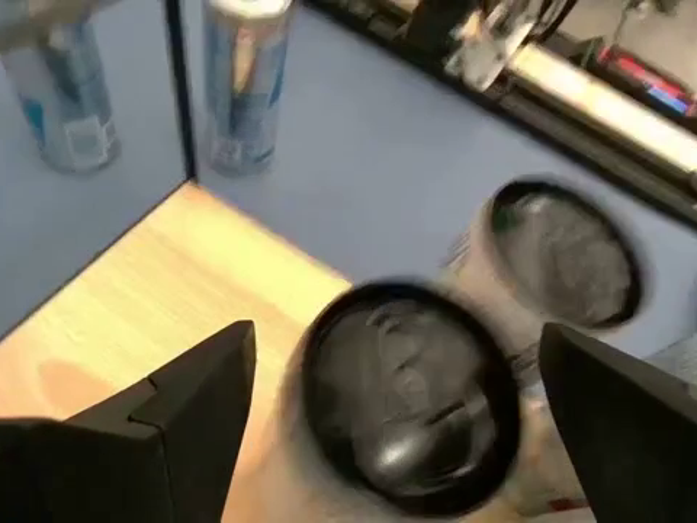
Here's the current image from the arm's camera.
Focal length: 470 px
Is the spot at <2, 308> nearer to the point the photo was taken from than the spot at <651, 189>?
Yes.
what depth is the spot at <411, 118> at
Use centimeters.
46.0 cm.
Which of these two is further from the camera: the spot at <233, 485>, the spot at <564, 265>?
The spot at <233, 485>.
whats closer to the camera the spot at <135, 208> or the spot at <204, 472>
The spot at <204, 472>.
